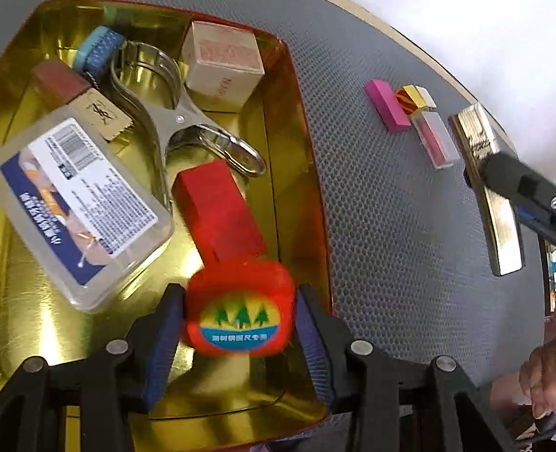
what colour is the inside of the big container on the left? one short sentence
The inside of the container is a yellowish gold.
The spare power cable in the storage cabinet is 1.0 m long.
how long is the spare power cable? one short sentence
The spare power cable is 1.0 m long.
I want to know how far the spot at (99,49) is from the camera.
13.3 cm
Please determine how far apart the spot at (99,49) and the spot at (172,111) are.
6.7 cm
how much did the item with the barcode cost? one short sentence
I can't tell its price from the photo.
What's the depth of the red block at (218,207) in this frame?
16.3 cm
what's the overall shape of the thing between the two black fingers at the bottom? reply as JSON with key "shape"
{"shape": "round"}
please estimate depth for the spot at (172,111)
15.7 cm
